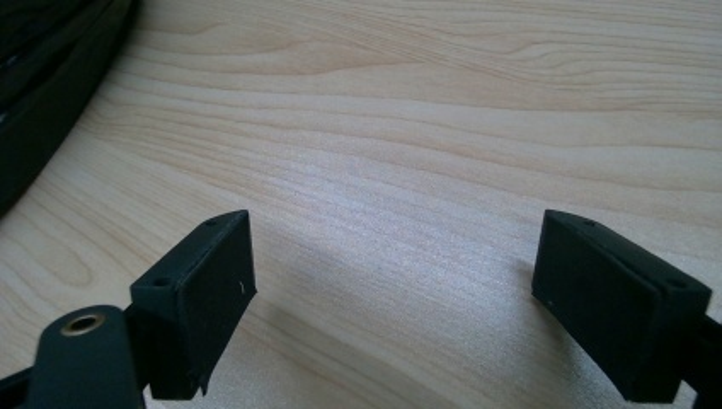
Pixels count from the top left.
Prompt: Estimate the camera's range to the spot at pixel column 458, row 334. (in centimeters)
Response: Estimated at 10.0 cm.

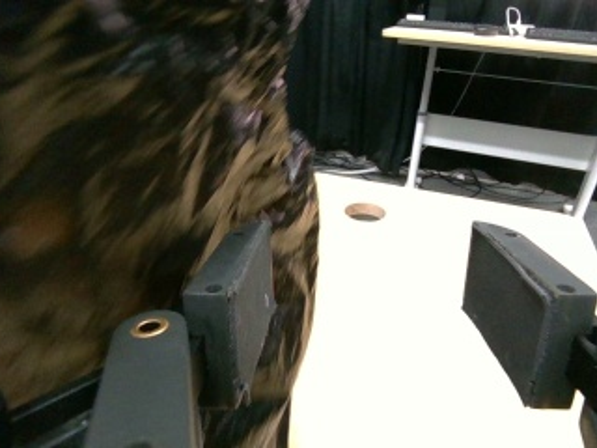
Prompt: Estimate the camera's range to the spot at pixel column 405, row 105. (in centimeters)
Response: Estimated at 186.7 cm.

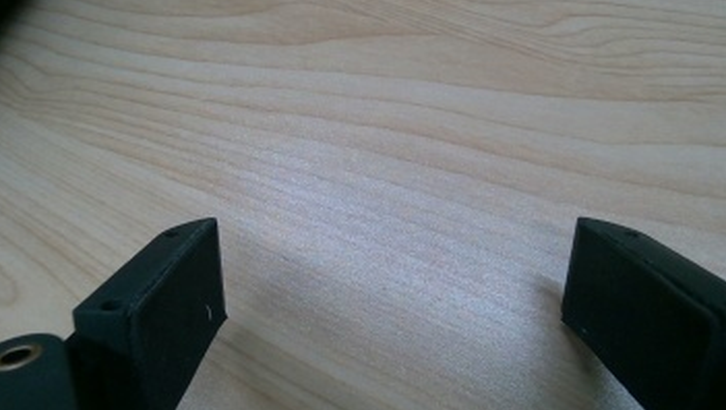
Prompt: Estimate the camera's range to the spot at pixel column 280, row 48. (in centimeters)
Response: Estimated at 15.9 cm.

